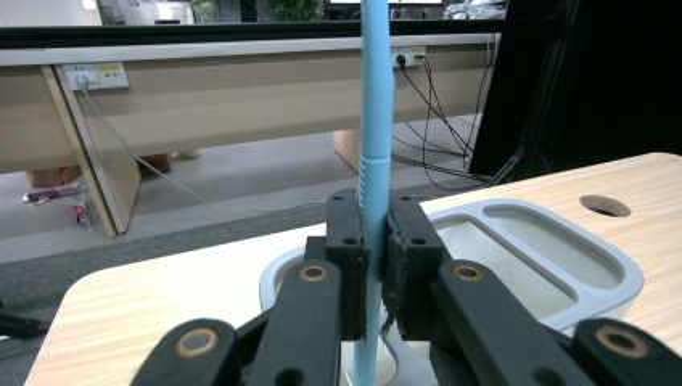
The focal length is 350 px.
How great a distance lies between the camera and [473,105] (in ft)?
5.843

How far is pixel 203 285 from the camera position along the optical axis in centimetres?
29.4

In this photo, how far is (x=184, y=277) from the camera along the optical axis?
30.3 cm

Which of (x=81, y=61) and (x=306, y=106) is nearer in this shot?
(x=81, y=61)

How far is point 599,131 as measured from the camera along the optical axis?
1.194 metres

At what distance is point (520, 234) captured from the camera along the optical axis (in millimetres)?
186

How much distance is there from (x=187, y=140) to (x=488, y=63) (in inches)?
56.01

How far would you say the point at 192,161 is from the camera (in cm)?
211.2

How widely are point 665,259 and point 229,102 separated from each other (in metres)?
1.326

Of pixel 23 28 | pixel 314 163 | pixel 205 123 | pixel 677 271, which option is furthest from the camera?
pixel 314 163

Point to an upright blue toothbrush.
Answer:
(375,121)

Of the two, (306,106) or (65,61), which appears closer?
(65,61)

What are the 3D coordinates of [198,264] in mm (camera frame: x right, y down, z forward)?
(-129, 65, 317)

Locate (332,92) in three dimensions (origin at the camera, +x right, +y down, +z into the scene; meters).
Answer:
(-0.037, -0.431, 1.488)

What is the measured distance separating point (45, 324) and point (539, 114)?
1773mm

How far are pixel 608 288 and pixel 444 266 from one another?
11.6 cm

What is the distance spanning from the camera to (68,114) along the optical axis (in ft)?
3.767

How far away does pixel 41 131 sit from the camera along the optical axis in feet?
3.753
